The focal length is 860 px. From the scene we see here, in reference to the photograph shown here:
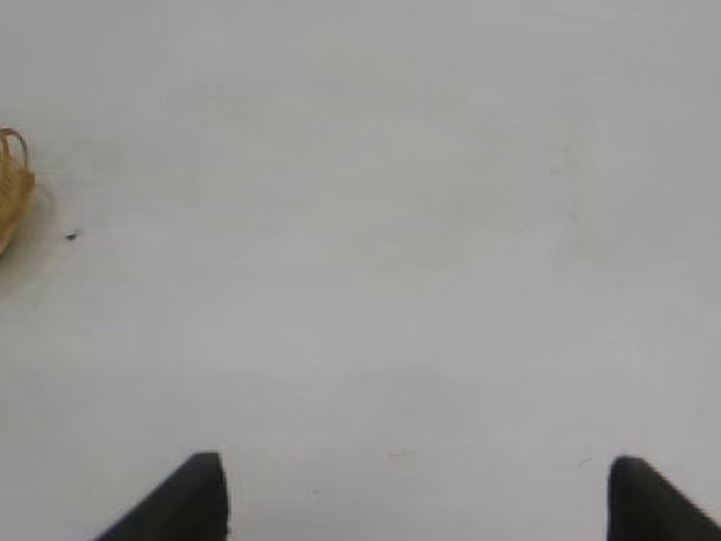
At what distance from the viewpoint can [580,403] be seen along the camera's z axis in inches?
14.50

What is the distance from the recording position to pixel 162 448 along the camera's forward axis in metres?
0.367

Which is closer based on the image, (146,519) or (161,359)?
(146,519)

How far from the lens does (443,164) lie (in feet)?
1.568

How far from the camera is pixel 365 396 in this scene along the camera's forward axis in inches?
14.88

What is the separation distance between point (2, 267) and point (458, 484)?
249 millimetres

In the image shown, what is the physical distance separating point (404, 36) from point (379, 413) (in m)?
0.282

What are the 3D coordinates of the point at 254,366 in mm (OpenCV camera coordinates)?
(-48, 43, 393)

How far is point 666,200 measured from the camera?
0.450 metres

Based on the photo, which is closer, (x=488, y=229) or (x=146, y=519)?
(x=146, y=519)

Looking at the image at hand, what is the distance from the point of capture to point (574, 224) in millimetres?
441

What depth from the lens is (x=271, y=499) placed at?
0.347m

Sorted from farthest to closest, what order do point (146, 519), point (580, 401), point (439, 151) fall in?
point (439, 151)
point (580, 401)
point (146, 519)

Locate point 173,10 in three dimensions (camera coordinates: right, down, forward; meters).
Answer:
(-0.122, -0.170, 0.585)

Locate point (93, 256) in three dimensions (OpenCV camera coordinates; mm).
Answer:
(-131, -7, 441)

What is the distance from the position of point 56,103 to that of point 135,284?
0.505 ft

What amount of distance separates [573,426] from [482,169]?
16.7 centimetres

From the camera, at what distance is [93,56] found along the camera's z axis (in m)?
0.552

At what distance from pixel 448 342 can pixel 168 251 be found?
0.491ft

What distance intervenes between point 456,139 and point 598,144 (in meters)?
0.080

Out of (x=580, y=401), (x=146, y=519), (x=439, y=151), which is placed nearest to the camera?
(x=146, y=519)

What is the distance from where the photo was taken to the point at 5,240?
17.09 inches

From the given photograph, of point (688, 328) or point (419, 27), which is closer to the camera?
point (688, 328)
